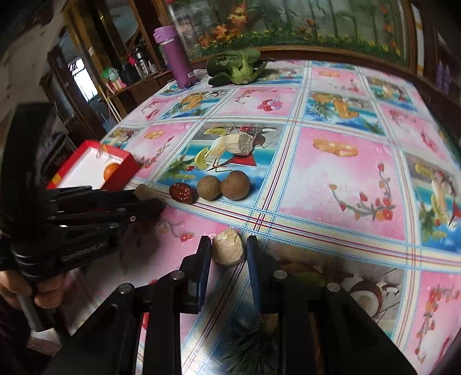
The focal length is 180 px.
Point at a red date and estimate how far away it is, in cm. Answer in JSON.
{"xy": [183, 193], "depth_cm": 15.9}
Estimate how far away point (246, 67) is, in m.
0.303
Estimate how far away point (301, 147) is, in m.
0.173
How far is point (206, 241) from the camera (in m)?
0.111
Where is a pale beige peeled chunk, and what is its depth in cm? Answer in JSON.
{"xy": [228, 251], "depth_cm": 11.5}
